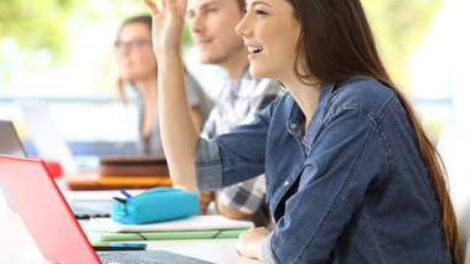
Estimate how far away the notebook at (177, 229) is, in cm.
343.2
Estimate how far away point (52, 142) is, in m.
4.368
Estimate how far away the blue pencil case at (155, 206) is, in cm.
347.4
